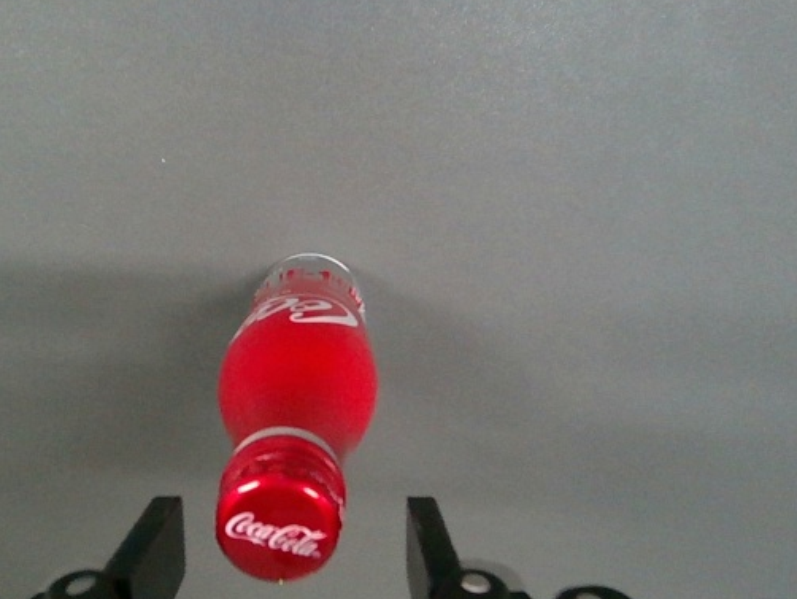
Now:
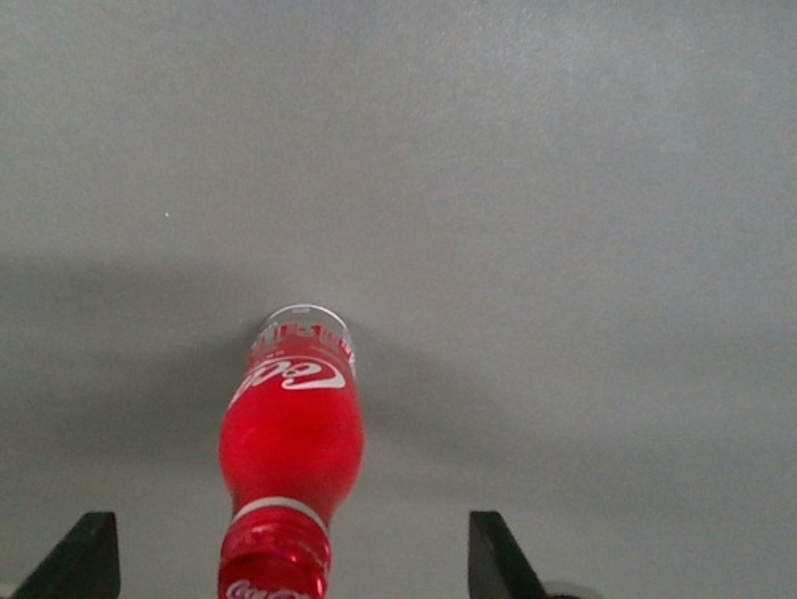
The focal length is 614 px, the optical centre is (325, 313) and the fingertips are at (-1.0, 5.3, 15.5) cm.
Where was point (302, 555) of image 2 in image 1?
[314, 486]
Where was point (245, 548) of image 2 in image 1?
[249, 478]
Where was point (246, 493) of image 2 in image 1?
[250, 424]
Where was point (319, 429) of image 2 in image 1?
[331, 362]
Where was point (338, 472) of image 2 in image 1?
[352, 408]
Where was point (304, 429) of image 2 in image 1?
[314, 361]
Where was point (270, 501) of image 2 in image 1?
[277, 430]
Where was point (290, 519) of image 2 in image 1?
[300, 448]
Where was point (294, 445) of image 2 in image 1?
[303, 376]
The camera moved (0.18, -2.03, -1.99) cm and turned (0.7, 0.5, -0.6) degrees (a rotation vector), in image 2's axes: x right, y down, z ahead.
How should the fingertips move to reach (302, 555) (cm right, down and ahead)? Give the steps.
Same point in image 1: (314, 486)
Lens distortion: small
With the camera's turn undone = (314, 486) rotated by (-0.7, -0.5, 0.6) degrees = (307, 494)
Parallax in y = 494 - 555 = -61 px
Pixels from centre = 494 - 313 = 181 px
Depth = (focal length × move down - pixels from centre × move ahead) / parallax = (614 × (-2.03) - 181 × (-1.99)) / (-61) = (-1246.42 - (-360.19)) / (-61) = -886.23 / (-61) = 14.5 cm
Right of the camera = (x - centre x) × depth / focal length = (302 - 325) × 14.5 / 614 = -0.5 cm
Down from the camera = (y - centre y) × depth / focal length = (555 - 313) × 14.5 / 614 = 5.7 cm
From the fingertips = (right, down, depth) - fingertips = (-0.5, 5.7, 14.5) - (-1.0, 5.3, 15.5) = (0.5, 0.4, -1.0) cm
Between the fingers? yes
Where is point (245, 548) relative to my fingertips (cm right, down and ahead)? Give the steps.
Same point in image 1: (249, 478)
Lens distortion: small
With the camera's turn undone = (249, 478) rotated by (-0.7, -0.5, 0.6) degrees = (242, 485)
Parallax in y = 485 - 548 = -63 px
Pixels from centre = 485 - 313 = 172 px
Depth = (focal length × move down - pixels from centre × move ahead) / parallax = (614 × (-2.03) - 172 × (-1.99)) / (-63) = (-1246.42 - (-342.28)) / (-63) = -904.14 / (-63) = 14.4 cm
Right of the camera = (x - centre x) × depth / focal length = (245 - 325) × 14.4 / 614 = -1.9 cm
Down from the camera = (y - centre y) × depth / focal length = (548 - 313) × 14.4 / 614 = 5.5 cm
From the fingertips = (right, down, depth) - fingertips = (-1.9, 5.5, 14.4) - (-1.0, 5.3, 15.5) = (-0.9, 0.2, -1.1) cm
Between the fingers? yes
